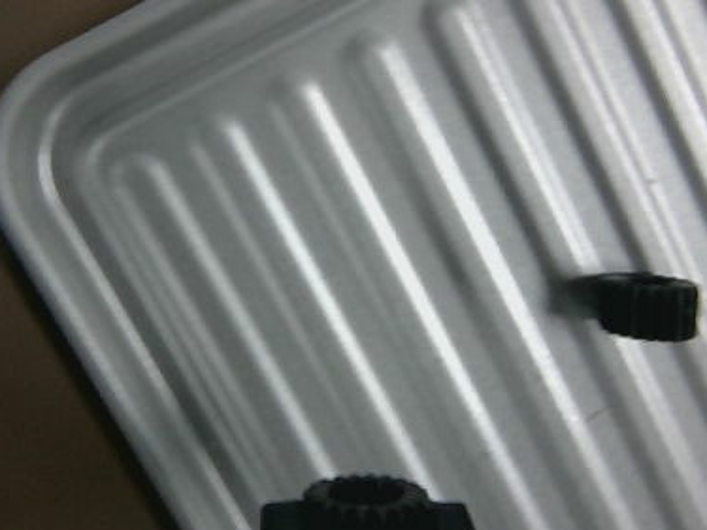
[request] What's the depth of the spot at pixel (677, 459) in this frame?
[reply] The camera is 9 inches from the spot at pixel (677, 459).
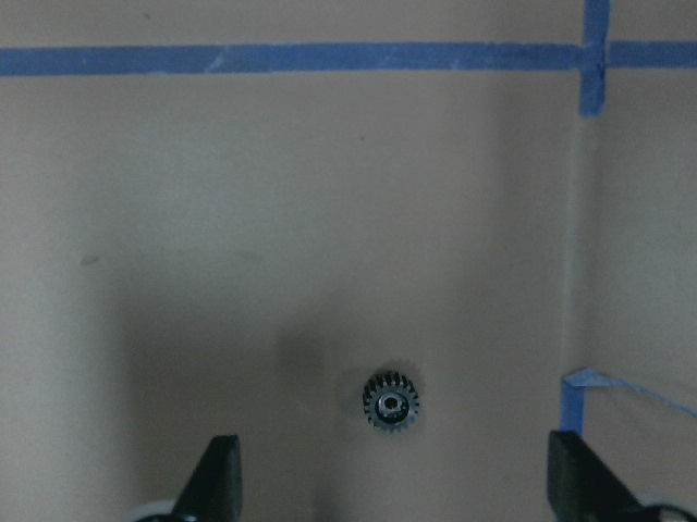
[request] What's the depth of the spot at pixel (234, 143) in this frame?
[reply] The camera is 7 inches from the spot at pixel (234, 143).
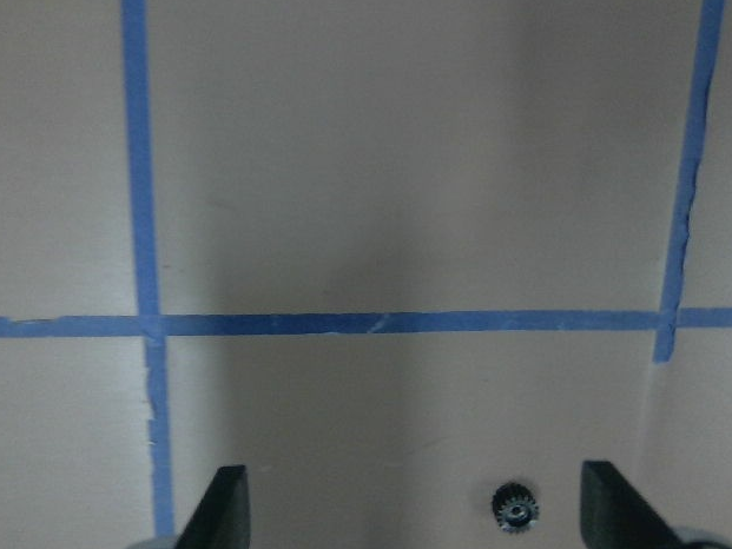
[request] What's the depth of the spot at pixel (83, 299) in this frame?
[reply] The camera is 10 inches from the spot at pixel (83, 299).
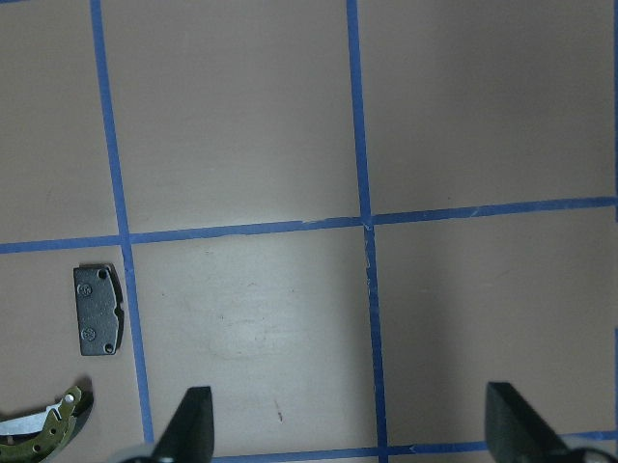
[request] What's the depth of the spot at pixel (457, 350) in this frame?
[reply] The camera is 18 inches from the spot at pixel (457, 350).
